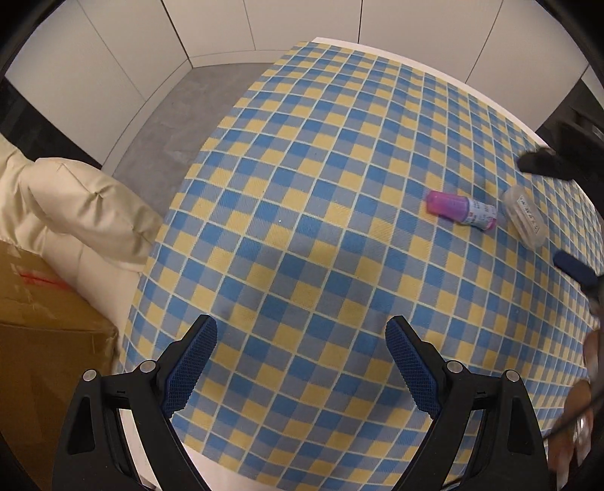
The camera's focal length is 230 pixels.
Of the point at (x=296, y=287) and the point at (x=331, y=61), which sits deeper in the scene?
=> point at (x=331, y=61)
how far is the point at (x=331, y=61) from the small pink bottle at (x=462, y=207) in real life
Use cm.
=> 21.2
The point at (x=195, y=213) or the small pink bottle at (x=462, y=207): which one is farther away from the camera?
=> point at (x=195, y=213)
